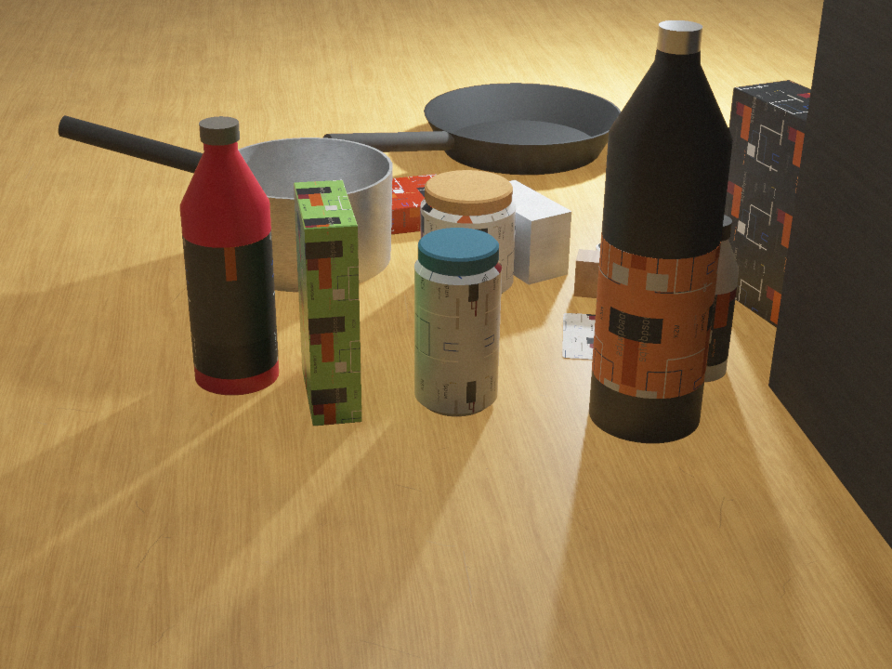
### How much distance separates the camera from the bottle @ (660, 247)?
The range from the camera to the bottle @ (660, 247) is 36.6 in.

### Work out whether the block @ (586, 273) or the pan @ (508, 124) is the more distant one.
Comparing the pan @ (508, 124) and the block @ (586, 273), the more distant object is the pan.

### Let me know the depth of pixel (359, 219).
The distance from the camera to pixel (359, 219) is 48.0 in.

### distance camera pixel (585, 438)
The depth of pixel (585, 438) is 39.8 in.

